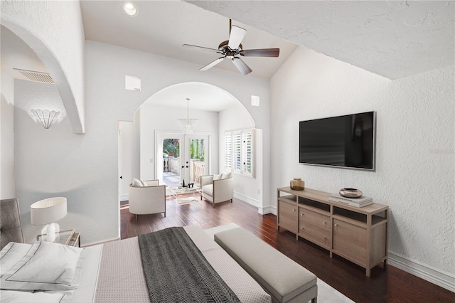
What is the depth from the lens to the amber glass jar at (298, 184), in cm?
332.4
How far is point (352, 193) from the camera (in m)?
2.498
